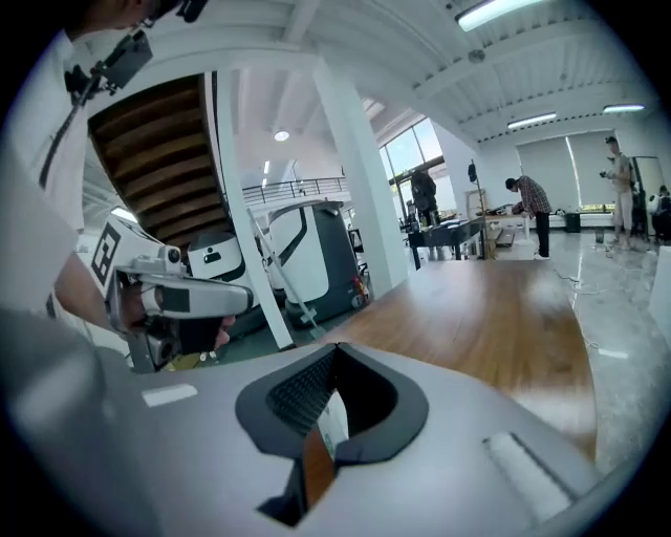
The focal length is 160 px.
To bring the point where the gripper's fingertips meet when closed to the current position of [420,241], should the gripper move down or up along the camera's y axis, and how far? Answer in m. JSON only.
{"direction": "up", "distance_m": 0.274}

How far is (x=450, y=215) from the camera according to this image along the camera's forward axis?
463.9cm

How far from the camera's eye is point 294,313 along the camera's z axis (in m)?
1.342

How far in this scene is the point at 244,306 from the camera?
0.127 m

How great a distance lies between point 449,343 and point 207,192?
259.6 cm

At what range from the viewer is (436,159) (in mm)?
4419

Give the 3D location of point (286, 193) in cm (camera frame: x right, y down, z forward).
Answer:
(-220.6, -314.6, 638.6)

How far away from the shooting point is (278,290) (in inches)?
83.09

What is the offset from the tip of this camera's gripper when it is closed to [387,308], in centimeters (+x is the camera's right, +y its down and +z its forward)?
(17.1, 9.0, 39.0)

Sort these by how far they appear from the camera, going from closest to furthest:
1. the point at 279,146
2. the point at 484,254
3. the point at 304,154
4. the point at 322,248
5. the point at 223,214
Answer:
the point at 322,248 → the point at 484,254 → the point at 223,214 → the point at 279,146 → the point at 304,154

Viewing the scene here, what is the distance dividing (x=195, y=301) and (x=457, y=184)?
6092 millimetres

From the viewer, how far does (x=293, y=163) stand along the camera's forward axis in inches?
242.02

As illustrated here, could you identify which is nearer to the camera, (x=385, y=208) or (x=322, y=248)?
(x=385, y=208)

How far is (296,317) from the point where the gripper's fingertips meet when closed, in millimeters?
1338

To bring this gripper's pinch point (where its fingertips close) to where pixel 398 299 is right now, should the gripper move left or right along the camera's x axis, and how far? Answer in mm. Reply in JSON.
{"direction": "right", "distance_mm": 224}

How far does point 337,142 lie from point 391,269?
106.7 centimetres

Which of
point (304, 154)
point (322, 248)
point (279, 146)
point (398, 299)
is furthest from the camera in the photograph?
point (304, 154)

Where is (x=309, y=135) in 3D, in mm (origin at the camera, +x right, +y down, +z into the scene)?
(-1195, -5646, 5699)

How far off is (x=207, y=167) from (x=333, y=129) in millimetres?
1488

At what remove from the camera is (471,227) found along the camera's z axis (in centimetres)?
123.1

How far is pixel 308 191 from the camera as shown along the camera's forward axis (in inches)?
264.81

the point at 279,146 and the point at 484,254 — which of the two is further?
the point at 279,146

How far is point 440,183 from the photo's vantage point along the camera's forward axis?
4.710m

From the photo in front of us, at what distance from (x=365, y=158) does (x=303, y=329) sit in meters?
1.445

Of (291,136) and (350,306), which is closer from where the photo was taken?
(350,306)

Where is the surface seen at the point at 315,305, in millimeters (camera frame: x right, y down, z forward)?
(-189, 342, 1313)

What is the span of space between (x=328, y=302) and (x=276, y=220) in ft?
2.691
